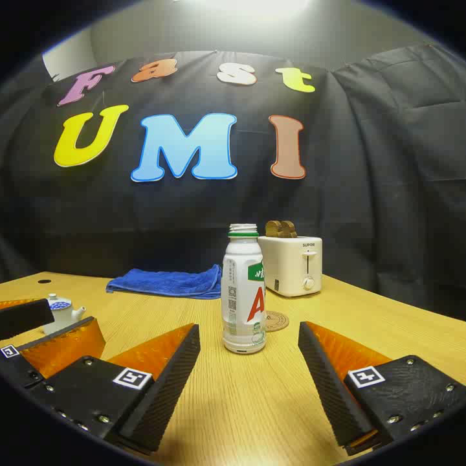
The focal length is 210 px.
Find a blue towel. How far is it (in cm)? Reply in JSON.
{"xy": [167, 283], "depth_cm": 52.5}
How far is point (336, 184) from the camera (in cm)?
71.3
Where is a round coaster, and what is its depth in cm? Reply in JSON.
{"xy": [277, 321], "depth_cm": 34.8}
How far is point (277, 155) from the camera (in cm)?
67.0
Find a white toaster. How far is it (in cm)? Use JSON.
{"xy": [291, 254], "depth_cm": 48.1}
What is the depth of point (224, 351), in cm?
26.0
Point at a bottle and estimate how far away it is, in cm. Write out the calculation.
Pixel: (243, 270)
Edge pixels: (221, 288), (265, 288)
Apparent size = 265 - 221 = 44 px
Physical size: about 5.7 cm
Distance = focal length * physical size / apparent size = 210 * 5.7 / 44 = 27.2 cm
